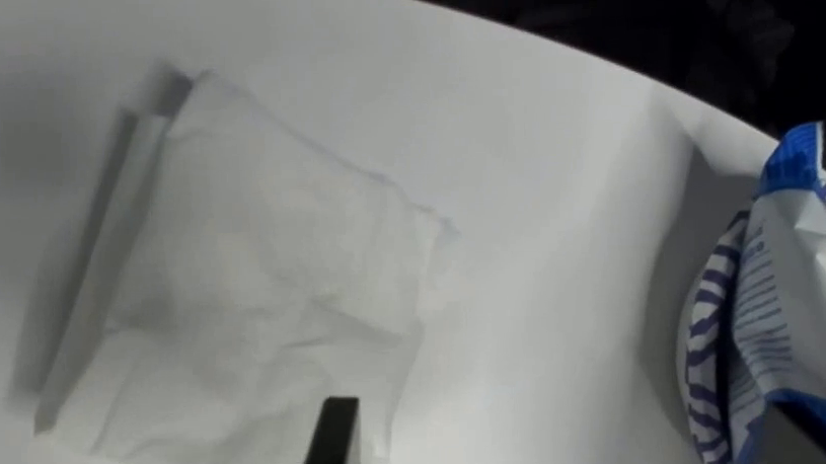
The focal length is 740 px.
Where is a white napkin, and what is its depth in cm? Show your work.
Position in the image: (259, 321)
Edge pixels: (100, 246), (414, 355)
Apparent size = sqrt((414 - 100)^2 + (355 - 246)^2) = 332 px
Physical size: about 10.5 cm
Depth = focal length * physical size / apparent size = 740 * 10.5 / 332 = 23.4 cm
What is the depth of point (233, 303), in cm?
21.9
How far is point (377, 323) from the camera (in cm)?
24.6
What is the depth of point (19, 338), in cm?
19.4
